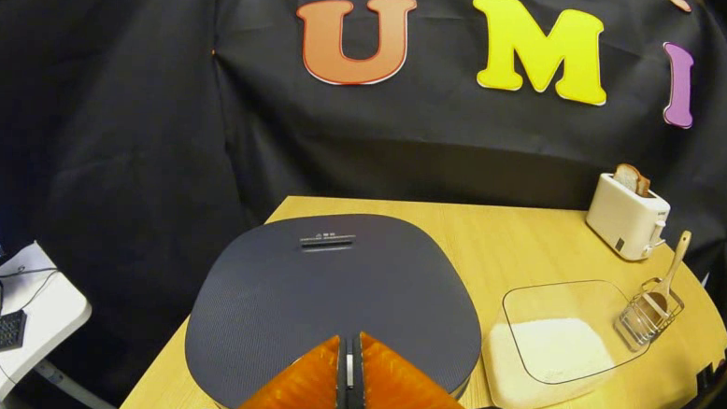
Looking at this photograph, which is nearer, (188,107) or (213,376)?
(213,376)

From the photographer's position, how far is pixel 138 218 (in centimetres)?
68.8

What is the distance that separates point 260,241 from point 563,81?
72.4 cm

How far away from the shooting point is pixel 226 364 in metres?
0.12

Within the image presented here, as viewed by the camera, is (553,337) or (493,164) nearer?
(553,337)

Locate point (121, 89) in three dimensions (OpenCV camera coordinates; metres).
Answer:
(-0.645, -0.367, 0.540)

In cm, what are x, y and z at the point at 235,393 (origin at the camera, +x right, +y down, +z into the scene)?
(-6.1, 10.3, 10.5)

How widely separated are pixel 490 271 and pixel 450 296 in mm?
376

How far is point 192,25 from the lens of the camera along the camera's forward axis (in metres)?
0.63

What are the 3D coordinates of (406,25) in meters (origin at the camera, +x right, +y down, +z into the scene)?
(0.111, -0.503, 0.604)

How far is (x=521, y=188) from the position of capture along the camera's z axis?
70.1 centimetres

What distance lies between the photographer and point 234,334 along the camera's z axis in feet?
0.47

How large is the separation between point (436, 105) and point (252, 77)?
0.51 meters

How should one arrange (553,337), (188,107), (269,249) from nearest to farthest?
(269,249), (553,337), (188,107)

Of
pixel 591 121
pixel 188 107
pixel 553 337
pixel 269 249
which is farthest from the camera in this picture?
pixel 188 107

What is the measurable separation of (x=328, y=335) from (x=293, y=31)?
0.86 metres

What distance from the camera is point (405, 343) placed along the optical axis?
5.56 inches

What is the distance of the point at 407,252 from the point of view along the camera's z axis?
0.721 ft

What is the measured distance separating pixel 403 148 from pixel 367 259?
21.58 inches

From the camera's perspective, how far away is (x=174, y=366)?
28.9cm

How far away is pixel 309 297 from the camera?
0.17 metres

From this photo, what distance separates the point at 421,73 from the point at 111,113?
32.17 inches

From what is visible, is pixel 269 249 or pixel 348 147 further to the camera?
pixel 348 147
